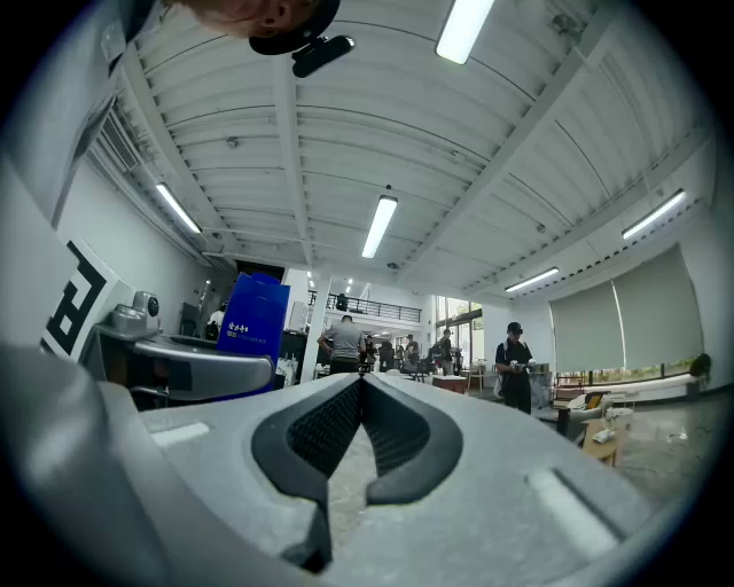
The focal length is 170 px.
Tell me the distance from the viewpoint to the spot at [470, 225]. roughly 2.03m
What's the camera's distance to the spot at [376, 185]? roughly 1.73m
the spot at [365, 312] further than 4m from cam yes
